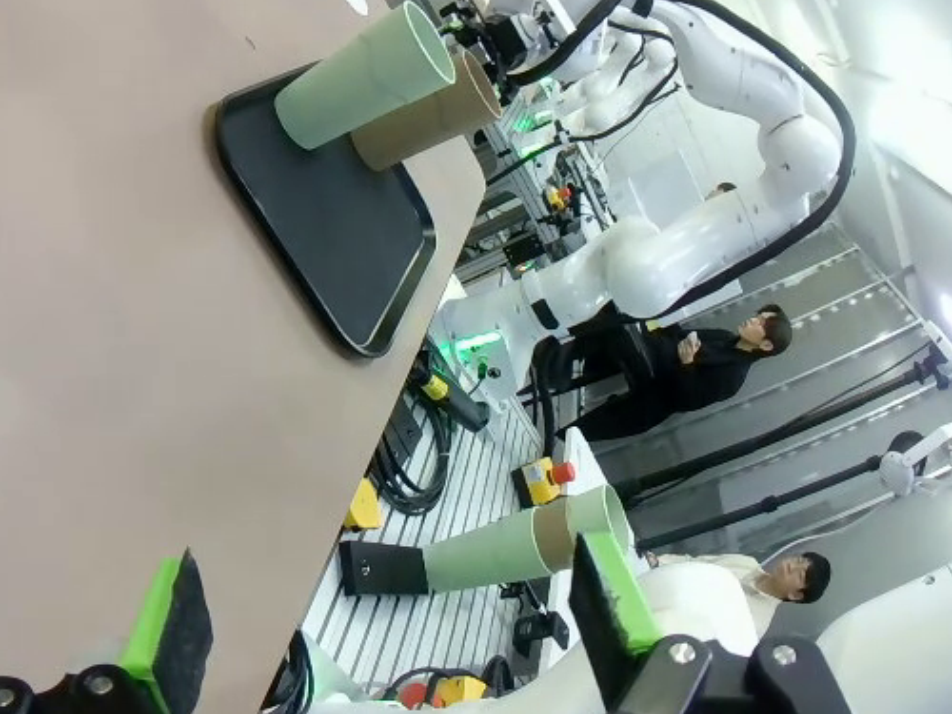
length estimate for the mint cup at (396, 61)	17.0 centimetres
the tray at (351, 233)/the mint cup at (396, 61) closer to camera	The mint cup
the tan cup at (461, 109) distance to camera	70.3 centimetres
